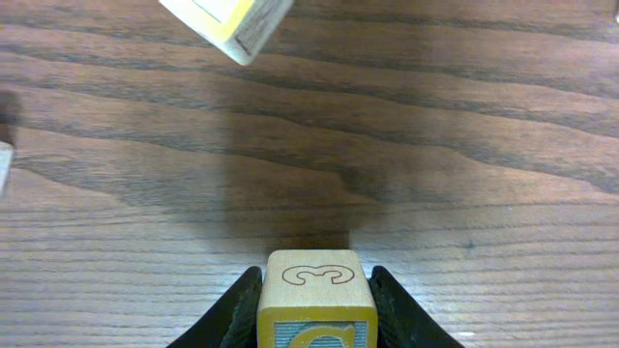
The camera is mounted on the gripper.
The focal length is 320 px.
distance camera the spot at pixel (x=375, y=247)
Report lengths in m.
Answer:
0.116 m
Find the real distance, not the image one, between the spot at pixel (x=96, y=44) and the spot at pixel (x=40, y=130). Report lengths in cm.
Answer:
3.6 cm
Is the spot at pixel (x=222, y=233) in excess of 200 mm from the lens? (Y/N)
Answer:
N
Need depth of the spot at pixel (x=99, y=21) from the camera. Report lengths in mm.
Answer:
103 mm
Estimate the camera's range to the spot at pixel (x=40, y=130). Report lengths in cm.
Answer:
10.7 cm
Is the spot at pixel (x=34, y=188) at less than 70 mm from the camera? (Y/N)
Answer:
N
